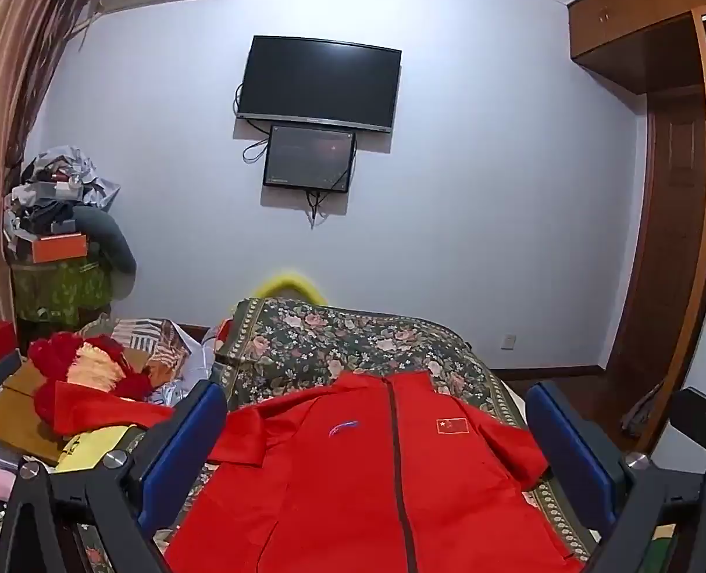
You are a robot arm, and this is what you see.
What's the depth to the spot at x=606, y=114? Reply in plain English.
I'd say 163 cm.
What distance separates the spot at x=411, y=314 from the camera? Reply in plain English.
Looks like 180 cm.
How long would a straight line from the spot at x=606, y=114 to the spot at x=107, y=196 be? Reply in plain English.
Best guess: 288 cm.
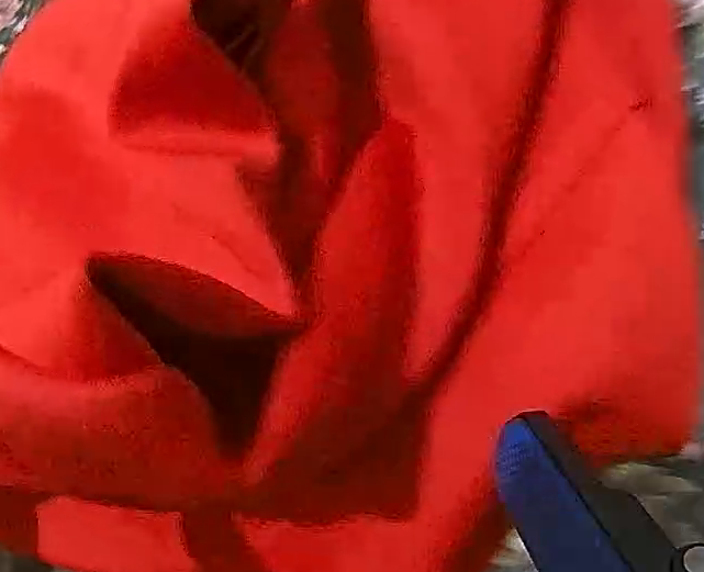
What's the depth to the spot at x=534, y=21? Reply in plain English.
I'd say 16 cm.
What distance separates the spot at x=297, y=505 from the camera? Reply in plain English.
Looks like 16 cm.
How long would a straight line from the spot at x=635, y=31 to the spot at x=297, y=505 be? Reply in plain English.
Best guess: 15 cm.
